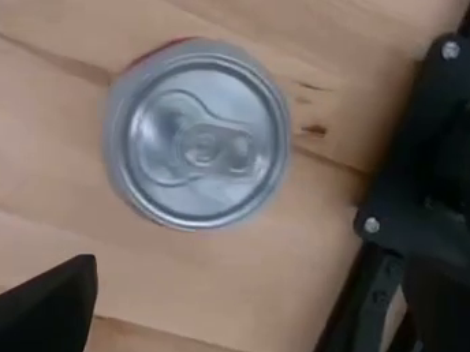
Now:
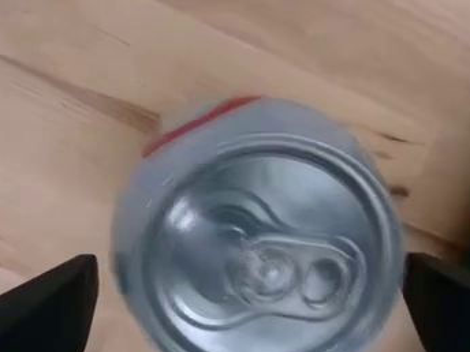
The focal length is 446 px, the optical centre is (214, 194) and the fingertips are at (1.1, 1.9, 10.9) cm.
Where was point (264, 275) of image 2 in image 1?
[201, 148]
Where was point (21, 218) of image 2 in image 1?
[8, 166]
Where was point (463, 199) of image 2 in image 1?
[369, 134]
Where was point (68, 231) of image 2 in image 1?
[50, 173]
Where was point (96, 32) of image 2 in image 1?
[64, 6]
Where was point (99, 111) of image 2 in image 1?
[69, 72]
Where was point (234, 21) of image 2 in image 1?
out of view
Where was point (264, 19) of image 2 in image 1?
out of view
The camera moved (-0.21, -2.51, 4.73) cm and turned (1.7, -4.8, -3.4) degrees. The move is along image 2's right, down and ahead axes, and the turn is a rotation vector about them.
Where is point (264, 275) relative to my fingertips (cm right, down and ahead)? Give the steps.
In image 1: (201, 148)
Lens distortion: small
With the camera's turn undone = (201, 148) rotated by (-1.7, 4.8, 3.4) degrees = (241, 162)
Shift in y = 162 - 275 = -113 px
Pixels from centre = 162 - 194 = -32 px
Depth = (focal length × move down - pixels from centre × move ahead) / shift = (446 × (-2.51) - (-32) × 4.73) / (-113) = (-1119.46 - (-151.36)) / (-113) = -968.1 / (-113) = 8.6 cm
Right of the camera = (x - centre x) × depth / focal length = (264 - 214) × 8.6 / 446 = 1.0 cm
Down from the camera = (y - centre y) × depth / focal length = (275 - 194) × 8.6 / 446 = 1.6 cm
From the fingertips = (right, down, depth) - fingertips = (1.0, 1.6, 8.6) - (1.1, 1.9, 10.9) = (-0.1, -0.3, -2.3) cm
Is that point where the fingertips would close? maybe
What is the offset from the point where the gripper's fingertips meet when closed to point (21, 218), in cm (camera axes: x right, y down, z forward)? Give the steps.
In image 1: (8, 166)
Lens distortion: small
With the camera's turn undone = (8, 166) rotated by (-1.7, 4.8, 3.4) degrees = (54, 169)
Shift in y = 169 - 218 = -49 px
Pixels from centre = 169 - 194 = -25 px
Depth = (focal length × move down - pixels from centre × move ahead) / shift = (446 × (-2.51) - (-25) × 4.73) / (-49) = (-1119.46 - (-118.25)) / (-49) = -1001.21 / (-49) = 20.4 cm
Right of the camera = (x - centre x) × depth / focal length = (21 - 214) × 20.4 / 446 = -8.8 cm
Down from the camera = (y - centre y) × depth / focal length = (218 - 194) × 20.4 / 446 = 1.1 cm
From the fingertips = (right, down, depth) - fingertips = (-8.8, 1.1, 20.4) - (1.1, 1.9, 10.9) = (-9.9, -0.8, 9.5) cm
Is that point where the fingertips would close? no
